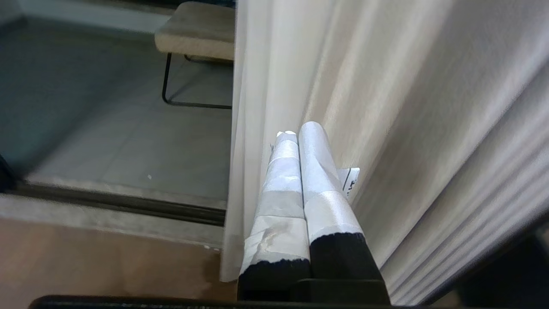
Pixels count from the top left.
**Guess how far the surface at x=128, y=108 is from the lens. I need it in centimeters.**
156.4

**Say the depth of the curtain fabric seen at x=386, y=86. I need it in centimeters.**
34.3

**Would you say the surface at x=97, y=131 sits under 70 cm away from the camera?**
No.

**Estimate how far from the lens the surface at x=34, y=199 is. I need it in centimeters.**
106.5

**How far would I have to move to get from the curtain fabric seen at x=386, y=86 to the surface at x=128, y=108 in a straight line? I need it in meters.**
1.576

